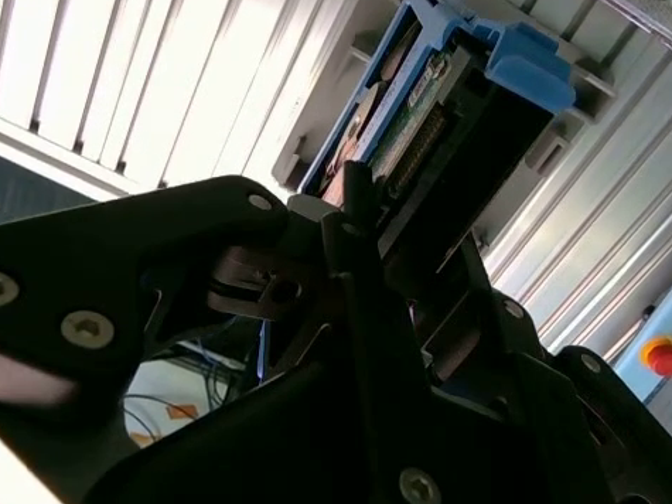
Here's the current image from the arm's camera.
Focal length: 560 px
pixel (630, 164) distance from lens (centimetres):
47
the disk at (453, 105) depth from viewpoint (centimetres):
12
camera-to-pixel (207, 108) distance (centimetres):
48
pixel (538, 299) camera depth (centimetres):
55
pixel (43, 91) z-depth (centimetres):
49
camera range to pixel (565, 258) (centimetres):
52
